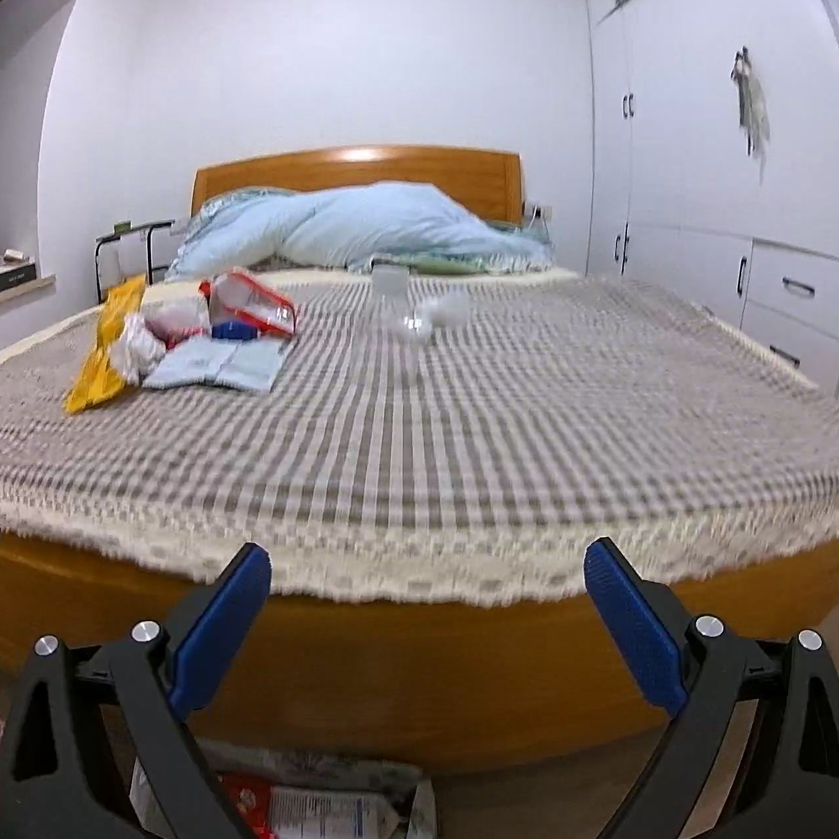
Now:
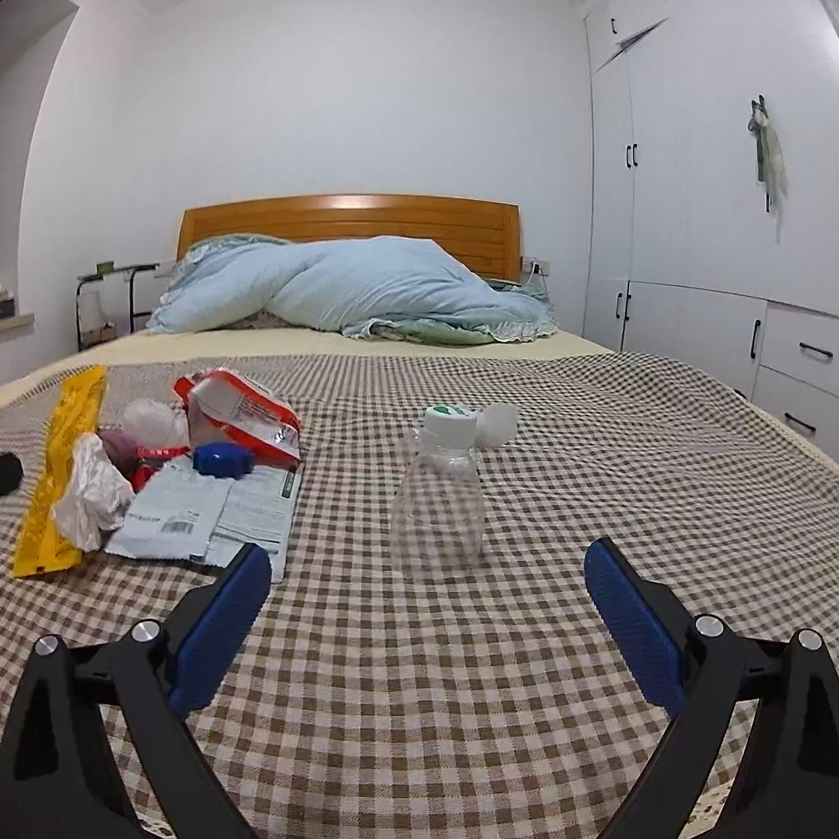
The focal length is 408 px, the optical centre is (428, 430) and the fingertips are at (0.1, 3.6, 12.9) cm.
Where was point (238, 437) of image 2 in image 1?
[247, 318]
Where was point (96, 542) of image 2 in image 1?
[136, 378]
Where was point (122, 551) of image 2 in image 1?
[155, 383]
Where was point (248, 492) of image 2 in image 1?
[251, 349]
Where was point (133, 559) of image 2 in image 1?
[163, 388]
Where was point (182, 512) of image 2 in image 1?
[201, 356]
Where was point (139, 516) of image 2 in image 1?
[169, 363]
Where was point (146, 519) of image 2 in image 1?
[174, 364]
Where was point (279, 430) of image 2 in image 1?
[279, 313]
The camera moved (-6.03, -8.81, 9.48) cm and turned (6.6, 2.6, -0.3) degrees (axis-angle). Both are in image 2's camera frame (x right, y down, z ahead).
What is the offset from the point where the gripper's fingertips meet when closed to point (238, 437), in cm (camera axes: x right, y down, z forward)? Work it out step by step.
Match in image 1: (247, 318)
Lens distortion: too large to triangulate
Depth by eye ≈ 33.3 cm
Right of the camera ≈ -16.8 cm
Down from the camera ≈ 0.6 cm
From the fingertips = (right, down, depth) - fingertips = (-16.8, 0.6, 33.3) - (0.1, 3.6, 12.9) = (-16.9, -3.0, 20.4) cm
Between the fingers? no
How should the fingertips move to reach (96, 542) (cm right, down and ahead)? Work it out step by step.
Match in image 1: (136, 378)
Lens distortion: too large to triangulate
Depth by eye ≈ 19.1 cm
Right of the camera ≈ -21.5 cm
Down from the camera ≈ 7.3 cm
From the fingertips = (right, down, depth) - fingertips = (-21.5, 7.3, 19.1) - (0.1, 3.6, 12.9) = (-21.6, 3.7, 6.2) cm
Between the fingers? no
